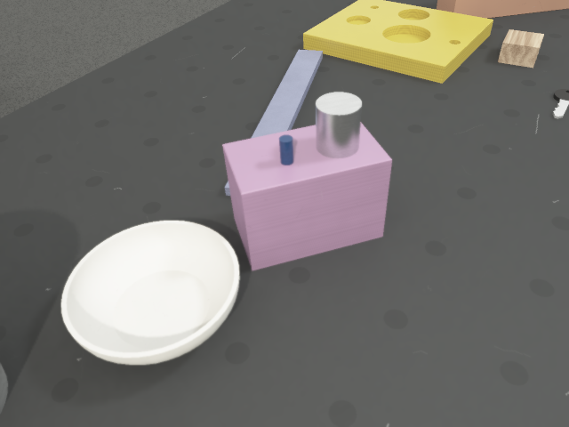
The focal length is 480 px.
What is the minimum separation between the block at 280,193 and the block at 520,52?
roughly 22.8 centimeters
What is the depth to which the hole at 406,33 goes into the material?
roughly 0.9 centimeters
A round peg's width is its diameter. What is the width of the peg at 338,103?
roughly 2.2 centimeters
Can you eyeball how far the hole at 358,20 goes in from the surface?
roughly 0.5 centimeters
